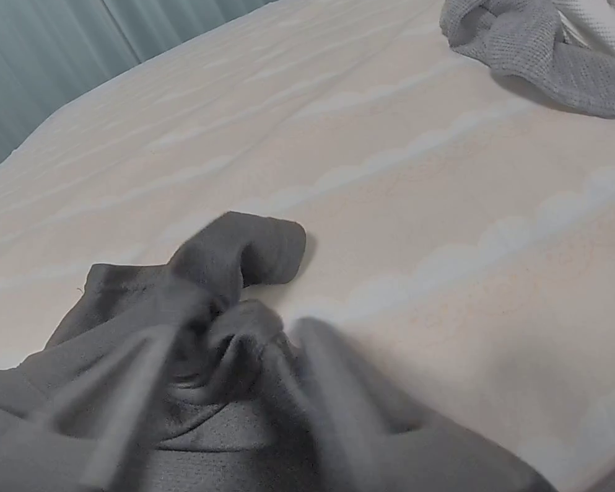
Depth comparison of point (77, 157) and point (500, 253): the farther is point (77, 157).
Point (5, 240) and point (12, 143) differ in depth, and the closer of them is point (5, 240).
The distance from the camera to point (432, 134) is 0.180 meters.
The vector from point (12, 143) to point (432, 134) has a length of 2.105 meters.
